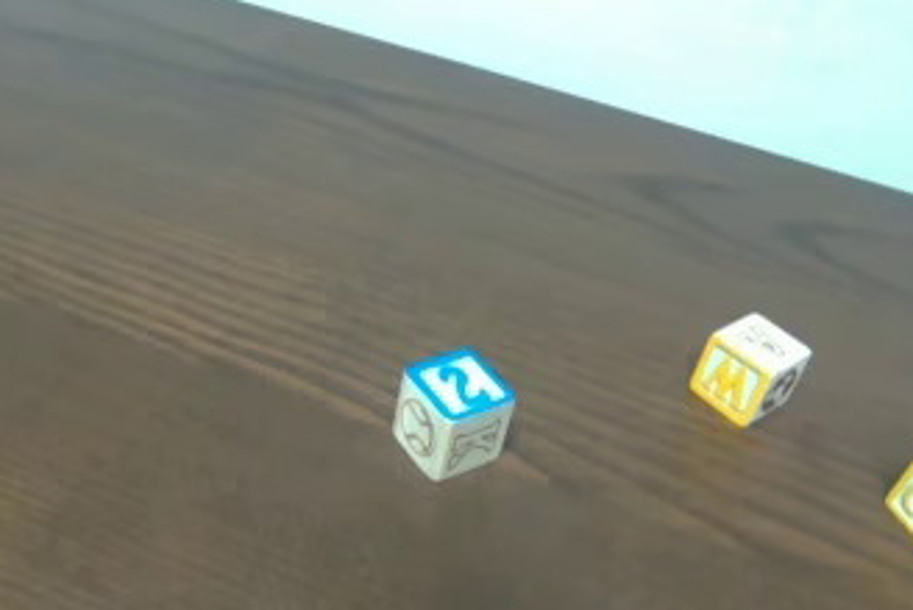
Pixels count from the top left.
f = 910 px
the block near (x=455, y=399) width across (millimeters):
44
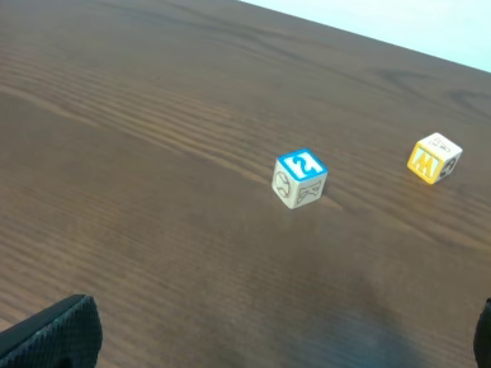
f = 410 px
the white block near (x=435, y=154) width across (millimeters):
40
